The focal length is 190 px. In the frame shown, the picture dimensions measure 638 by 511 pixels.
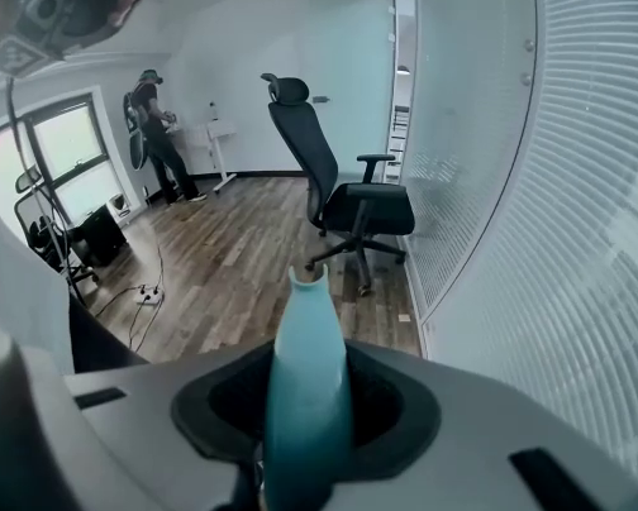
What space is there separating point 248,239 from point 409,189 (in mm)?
1376

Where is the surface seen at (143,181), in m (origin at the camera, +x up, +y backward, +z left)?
(1.086, -2.093, 2.620)

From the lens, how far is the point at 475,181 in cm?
57.1

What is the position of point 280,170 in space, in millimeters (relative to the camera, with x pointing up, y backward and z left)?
(1283, -2658, 577)

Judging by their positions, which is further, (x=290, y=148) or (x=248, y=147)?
(x=248, y=147)

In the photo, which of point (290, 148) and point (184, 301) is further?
point (184, 301)

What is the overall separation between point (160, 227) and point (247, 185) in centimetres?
129.4

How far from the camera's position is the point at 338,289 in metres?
1.190

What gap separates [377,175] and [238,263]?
219.3cm

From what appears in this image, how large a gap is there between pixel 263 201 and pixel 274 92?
1481 mm

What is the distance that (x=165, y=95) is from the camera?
1.856 meters

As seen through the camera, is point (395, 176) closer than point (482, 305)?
No

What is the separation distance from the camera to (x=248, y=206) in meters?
2.039

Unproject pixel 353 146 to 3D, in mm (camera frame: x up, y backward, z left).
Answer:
(1434, -2255, -464)

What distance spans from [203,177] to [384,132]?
2.961m

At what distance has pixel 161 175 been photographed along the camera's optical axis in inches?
77.56

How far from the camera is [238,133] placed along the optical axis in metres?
2.303

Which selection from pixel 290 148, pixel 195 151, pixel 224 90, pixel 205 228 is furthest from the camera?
pixel 195 151

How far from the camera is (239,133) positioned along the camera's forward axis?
2302mm

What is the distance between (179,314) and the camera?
1.015 m

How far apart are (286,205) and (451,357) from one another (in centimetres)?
194.4

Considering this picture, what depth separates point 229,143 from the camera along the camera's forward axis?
2409 mm

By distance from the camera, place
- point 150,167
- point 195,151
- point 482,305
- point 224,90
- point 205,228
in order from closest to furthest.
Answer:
point 482,305 < point 205,228 < point 224,90 < point 150,167 < point 195,151
